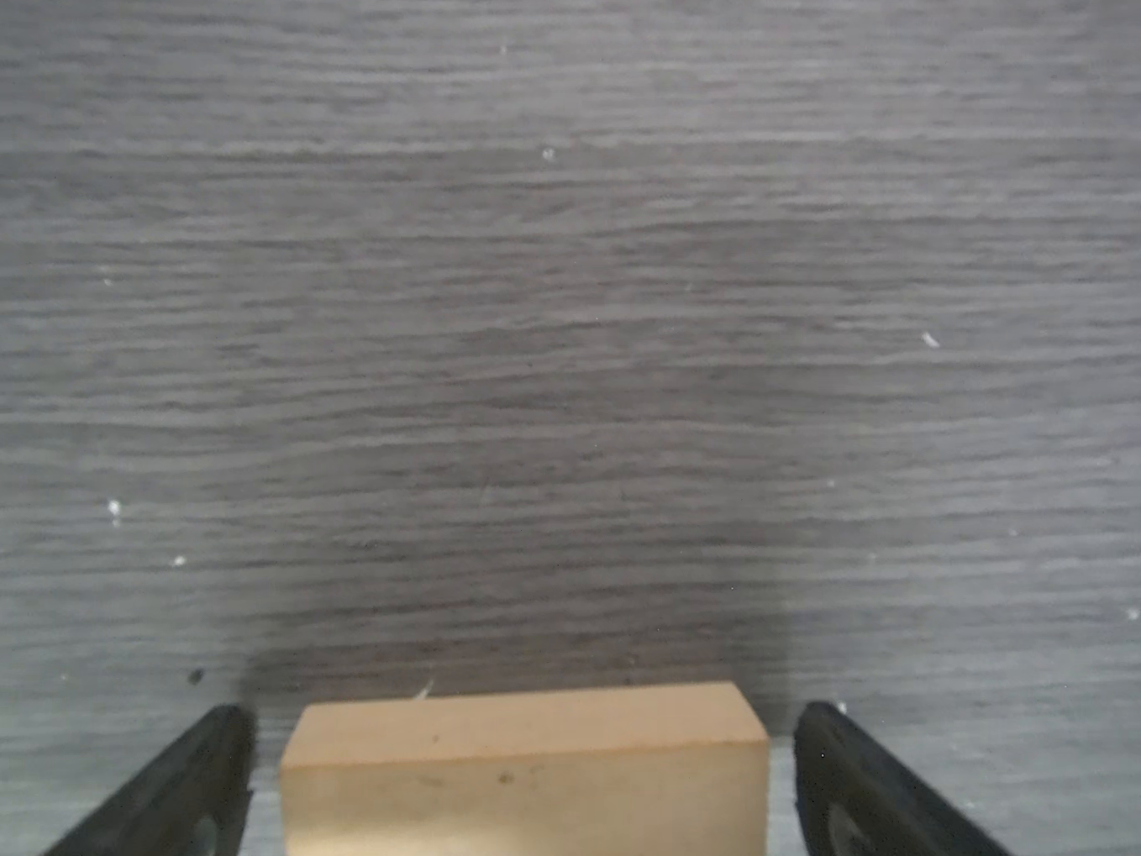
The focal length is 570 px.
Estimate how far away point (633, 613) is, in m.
0.098
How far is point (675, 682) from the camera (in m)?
0.100
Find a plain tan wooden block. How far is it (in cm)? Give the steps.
Location: (582, 792)
Endpoints: (282, 811), (767, 784)
Apparent size = √((767 - 282)² + (811 - 784)²) = 486 px
Actual size ≈ 7.0 cm
Depth = focal length × actual size / apparent size = 570 × 7.0 / 486 = 8.2 cm
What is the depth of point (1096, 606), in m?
0.102
